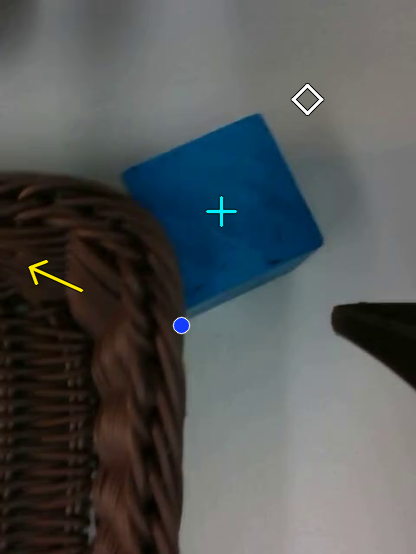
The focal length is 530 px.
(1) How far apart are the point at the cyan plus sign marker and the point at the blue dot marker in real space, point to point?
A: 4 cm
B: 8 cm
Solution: A
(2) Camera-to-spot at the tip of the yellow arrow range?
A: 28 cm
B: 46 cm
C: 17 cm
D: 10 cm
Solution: C
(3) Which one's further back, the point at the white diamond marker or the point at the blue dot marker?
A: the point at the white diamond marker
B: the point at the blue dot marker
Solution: A
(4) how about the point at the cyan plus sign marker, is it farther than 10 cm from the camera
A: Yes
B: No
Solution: A
